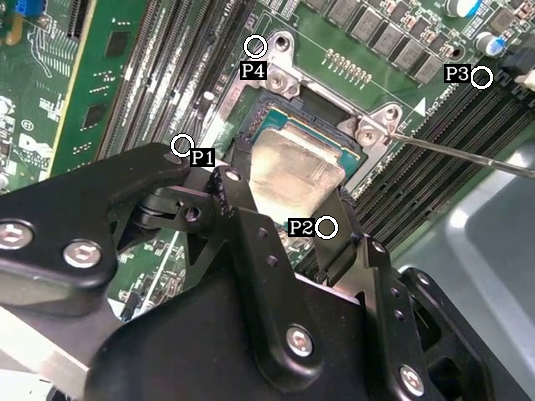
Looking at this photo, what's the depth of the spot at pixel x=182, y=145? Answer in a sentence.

It's about 15.3 centimetres away.

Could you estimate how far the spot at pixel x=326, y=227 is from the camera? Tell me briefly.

Roughly 14.3 centimetres.

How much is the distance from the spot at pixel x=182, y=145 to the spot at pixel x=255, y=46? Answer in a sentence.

I'd say 5.4 centimetres.

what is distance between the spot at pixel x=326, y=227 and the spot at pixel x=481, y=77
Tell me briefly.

Just about 8.6 centimetres.

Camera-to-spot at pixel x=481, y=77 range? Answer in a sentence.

Its depth is about 13.1 centimetres.

